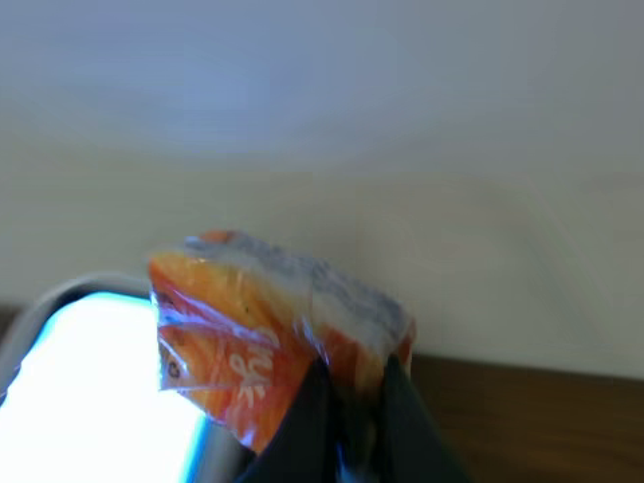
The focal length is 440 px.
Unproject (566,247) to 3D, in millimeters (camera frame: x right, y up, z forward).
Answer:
(129, -3, 220)

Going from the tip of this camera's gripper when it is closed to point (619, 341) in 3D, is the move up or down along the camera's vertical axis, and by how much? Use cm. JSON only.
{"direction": "down", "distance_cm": 2.9}

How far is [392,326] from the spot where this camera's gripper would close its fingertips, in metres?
0.018

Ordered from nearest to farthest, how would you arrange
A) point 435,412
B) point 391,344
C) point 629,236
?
point 391,344 → point 629,236 → point 435,412

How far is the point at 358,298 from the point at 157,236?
16.2cm

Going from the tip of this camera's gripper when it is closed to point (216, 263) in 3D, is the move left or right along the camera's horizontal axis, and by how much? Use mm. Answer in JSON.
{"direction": "left", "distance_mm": 29}

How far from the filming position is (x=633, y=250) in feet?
0.716

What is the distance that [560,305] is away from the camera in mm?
245

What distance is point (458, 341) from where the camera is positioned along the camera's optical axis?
269mm

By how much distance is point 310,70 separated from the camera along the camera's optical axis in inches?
6.93

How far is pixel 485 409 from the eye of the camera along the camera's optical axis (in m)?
0.252

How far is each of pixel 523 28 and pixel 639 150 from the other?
0.082 m

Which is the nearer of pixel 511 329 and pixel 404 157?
pixel 404 157

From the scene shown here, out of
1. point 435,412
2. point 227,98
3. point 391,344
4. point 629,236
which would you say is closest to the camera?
point 391,344

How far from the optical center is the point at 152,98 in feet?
0.614

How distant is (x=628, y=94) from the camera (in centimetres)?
17.2

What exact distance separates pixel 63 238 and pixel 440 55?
207 millimetres

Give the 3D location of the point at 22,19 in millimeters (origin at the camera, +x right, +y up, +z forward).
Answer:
(-114, 85, 172)

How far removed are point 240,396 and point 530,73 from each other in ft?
0.530

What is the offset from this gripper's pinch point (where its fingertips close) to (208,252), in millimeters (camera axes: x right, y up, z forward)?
(-33, 32, 9)

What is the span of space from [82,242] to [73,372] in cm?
9.4

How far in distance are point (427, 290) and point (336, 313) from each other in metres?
0.166

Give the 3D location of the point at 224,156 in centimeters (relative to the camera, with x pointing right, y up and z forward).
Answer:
(-4.4, 3.9, 20.1)

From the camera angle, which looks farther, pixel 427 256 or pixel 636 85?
pixel 427 256

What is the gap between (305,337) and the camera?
0.290 ft

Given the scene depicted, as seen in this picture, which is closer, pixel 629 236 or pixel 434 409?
pixel 629 236

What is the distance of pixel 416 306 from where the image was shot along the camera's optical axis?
25.3 centimetres
